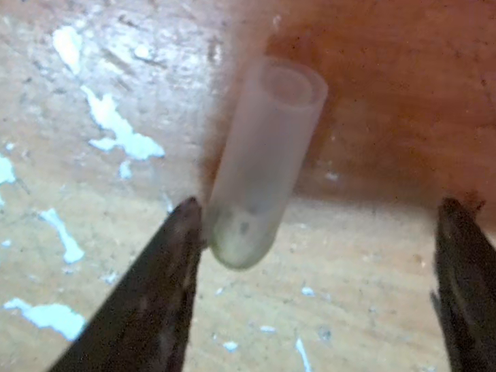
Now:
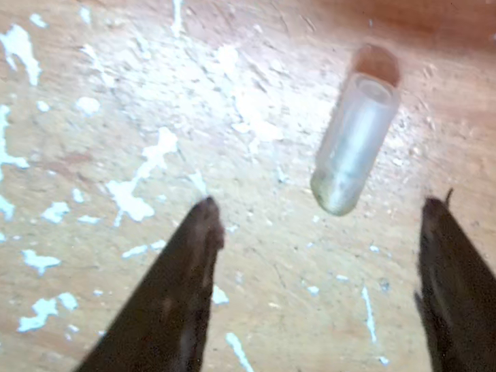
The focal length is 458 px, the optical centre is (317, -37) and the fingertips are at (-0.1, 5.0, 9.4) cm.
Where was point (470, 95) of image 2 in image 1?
[431, 78]
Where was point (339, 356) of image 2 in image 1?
out of view
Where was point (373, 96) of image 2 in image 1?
[287, 92]
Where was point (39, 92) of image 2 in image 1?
out of view
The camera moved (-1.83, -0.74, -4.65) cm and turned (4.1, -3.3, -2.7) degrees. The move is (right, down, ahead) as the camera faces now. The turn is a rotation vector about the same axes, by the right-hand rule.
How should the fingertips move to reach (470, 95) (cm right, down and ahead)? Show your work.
Match in image 1: (431, 78)
Lens distortion: small, but non-square pixels can throw off triangulation
Depth ≈ 13.3 cm
Right of the camera ≈ 4.5 cm
Down from the camera ≈ 3.6 cm
Offset = (right, down, depth) - fingertips = (4.5, 3.6, 13.3) - (-0.1, 5.0, 9.4) = (4.6, -1.4, 3.9) cm
Between the fingers? no
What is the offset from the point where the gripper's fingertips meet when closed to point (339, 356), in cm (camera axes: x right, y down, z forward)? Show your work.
Match in image 1: out of view, so can't triangulate
Depth ≈ 16.0 cm
Right of the camera ≈ 0.8 cm
Down from the camera ≈ 12.9 cm
Offset = (right, down, depth) - fingertips = (0.8, 12.9, 16.0) - (-0.1, 5.0, 9.4) = (0.9, 7.9, 6.6) cm
Between the fingers? no
